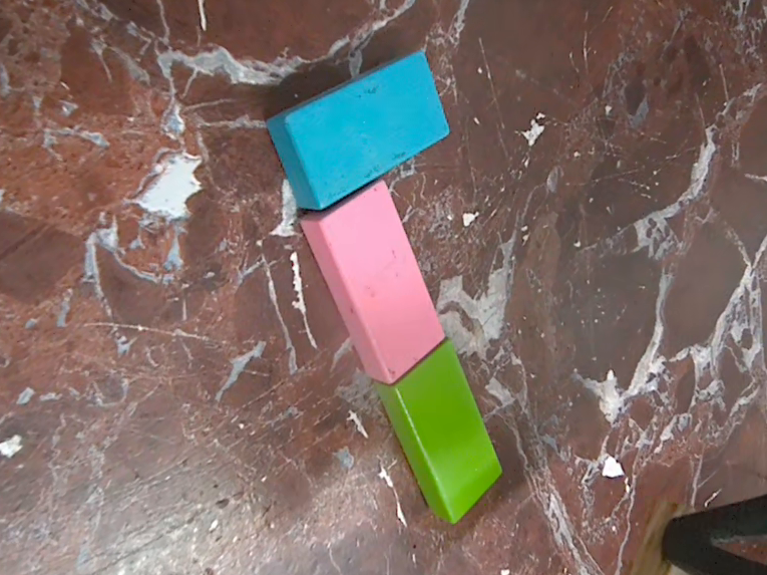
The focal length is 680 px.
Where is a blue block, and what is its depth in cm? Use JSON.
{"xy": [364, 127], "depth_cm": 22.2}
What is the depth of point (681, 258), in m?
0.359
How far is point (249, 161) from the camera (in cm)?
21.4
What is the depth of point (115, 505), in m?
0.195
